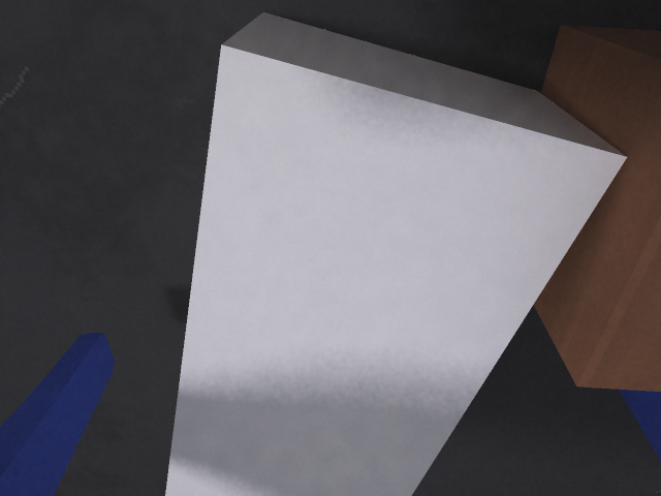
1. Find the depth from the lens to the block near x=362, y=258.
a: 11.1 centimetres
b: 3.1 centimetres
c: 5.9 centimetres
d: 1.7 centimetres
c
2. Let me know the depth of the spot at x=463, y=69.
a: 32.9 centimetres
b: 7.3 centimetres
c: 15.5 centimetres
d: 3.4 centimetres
b
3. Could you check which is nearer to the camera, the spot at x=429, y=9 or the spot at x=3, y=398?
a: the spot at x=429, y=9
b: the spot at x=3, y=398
a
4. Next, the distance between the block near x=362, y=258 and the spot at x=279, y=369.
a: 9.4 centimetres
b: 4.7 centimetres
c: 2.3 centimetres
c
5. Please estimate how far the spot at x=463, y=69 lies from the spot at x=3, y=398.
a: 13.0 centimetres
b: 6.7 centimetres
a
